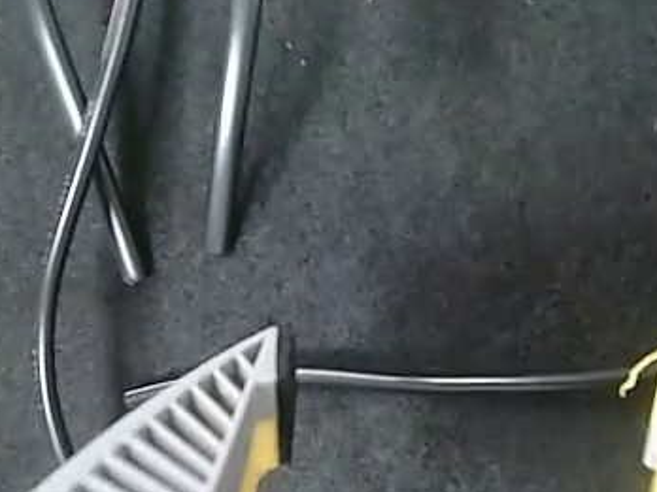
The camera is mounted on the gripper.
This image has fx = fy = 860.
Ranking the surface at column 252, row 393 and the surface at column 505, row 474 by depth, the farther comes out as the surface at column 505, row 474.
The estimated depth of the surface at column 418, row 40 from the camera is 5.7 in.
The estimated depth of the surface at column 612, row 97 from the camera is 5.4 in.
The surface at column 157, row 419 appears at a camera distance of 4.2 in.
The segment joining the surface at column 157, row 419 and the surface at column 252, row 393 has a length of 0.5 in.
